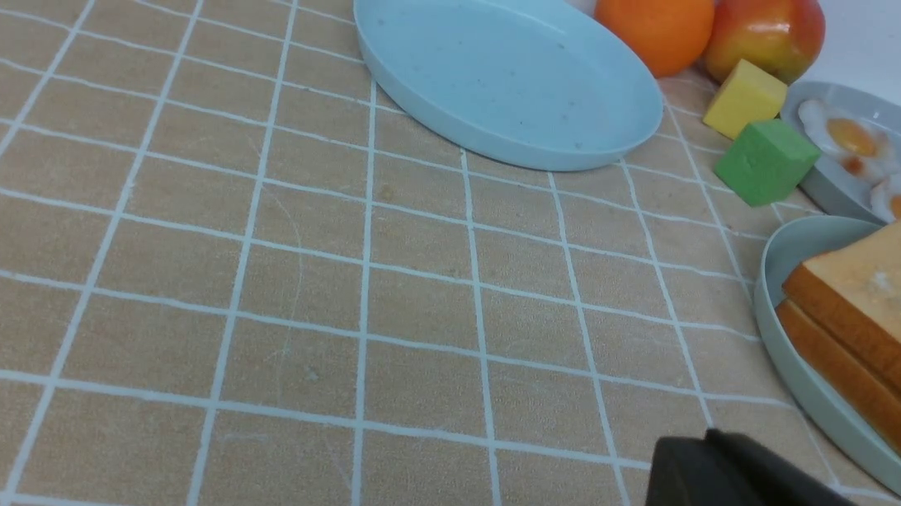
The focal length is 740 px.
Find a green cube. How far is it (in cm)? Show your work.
Pixel: (768, 159)
Endpoints: (739, 196), (793, 128)
Apparent span = √((793 - 739)² + (196 - 128)²) = 87 px
Actual span ≈ 4.7 cm
Distance = focal length · actual span / apparent span = 740 · 4.7 / 87 = 40.0 cm
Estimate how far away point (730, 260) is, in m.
0.385
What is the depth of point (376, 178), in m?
0.344
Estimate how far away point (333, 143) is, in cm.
35.4
